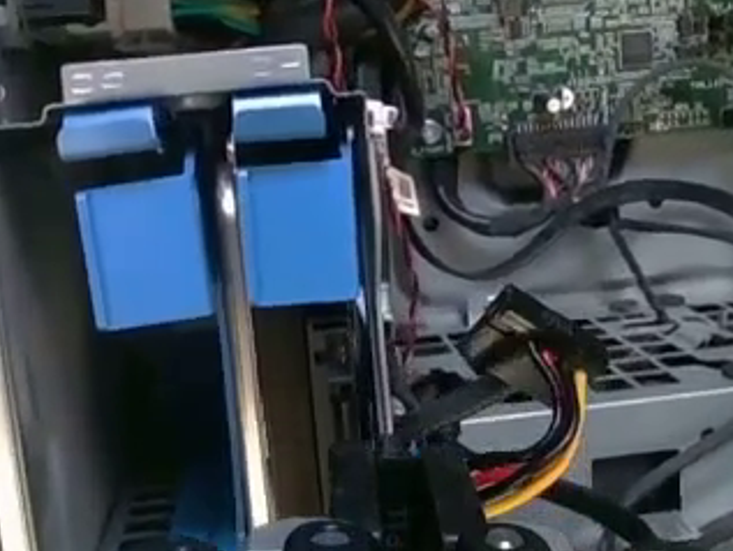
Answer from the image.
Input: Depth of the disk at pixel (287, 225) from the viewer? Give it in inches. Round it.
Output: 7 inches
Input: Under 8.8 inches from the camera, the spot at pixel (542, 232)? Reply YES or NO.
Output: NO
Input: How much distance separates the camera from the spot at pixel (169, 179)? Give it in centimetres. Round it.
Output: 16 centimetres
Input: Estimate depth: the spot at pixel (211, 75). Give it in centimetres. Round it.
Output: 16 centimetres
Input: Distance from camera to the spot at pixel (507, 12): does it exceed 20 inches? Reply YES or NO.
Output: NO
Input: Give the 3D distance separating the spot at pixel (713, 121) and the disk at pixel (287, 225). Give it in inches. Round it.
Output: 8 inches
